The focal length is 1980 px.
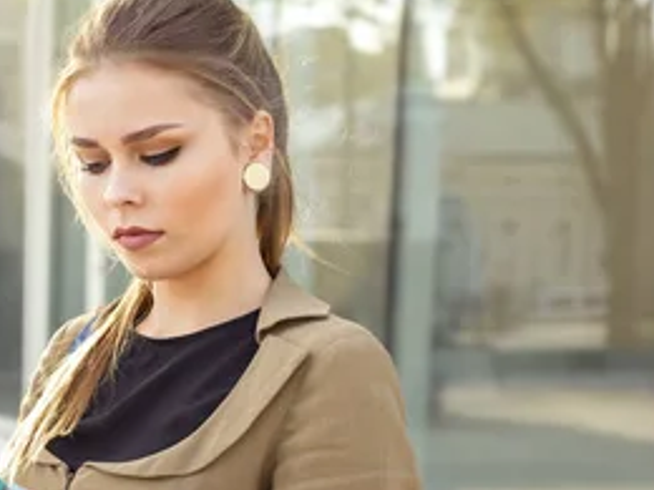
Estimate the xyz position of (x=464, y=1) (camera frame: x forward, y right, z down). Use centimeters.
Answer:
(818, 57, -101)

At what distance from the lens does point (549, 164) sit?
7.83 m

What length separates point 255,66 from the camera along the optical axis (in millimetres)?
1906

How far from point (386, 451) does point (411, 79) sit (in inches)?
268

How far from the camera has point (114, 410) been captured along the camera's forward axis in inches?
74.9

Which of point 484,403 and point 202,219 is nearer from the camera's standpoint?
point 202,219

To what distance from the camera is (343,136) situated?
29.0 ft

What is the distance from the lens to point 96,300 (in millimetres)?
11576

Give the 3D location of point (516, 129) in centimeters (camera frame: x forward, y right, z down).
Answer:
(797, 76, -47)

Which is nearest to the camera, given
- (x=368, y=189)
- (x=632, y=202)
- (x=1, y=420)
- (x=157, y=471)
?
(x=157, y=471)

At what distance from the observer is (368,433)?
174 centimetres

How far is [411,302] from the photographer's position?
28.3 ft

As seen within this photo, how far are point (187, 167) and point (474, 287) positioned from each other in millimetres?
6507

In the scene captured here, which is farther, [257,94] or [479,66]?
[479,66]

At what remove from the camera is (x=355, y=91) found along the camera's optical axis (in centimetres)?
881

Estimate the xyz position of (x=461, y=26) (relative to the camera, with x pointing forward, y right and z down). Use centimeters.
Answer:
(820, 56, -90)

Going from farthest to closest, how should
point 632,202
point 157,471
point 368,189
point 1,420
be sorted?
1. point 1,420
2. point 368,189
3. point 632,202
4. point 157,471

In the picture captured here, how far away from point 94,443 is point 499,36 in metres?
6.25

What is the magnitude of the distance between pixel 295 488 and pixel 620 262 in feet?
19.3

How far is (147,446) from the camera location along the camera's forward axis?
1863 millimetres

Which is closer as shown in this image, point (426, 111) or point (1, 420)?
point (426, 111)

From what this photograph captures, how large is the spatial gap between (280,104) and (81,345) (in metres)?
0.32

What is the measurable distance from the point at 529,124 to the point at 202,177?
20.2 ft
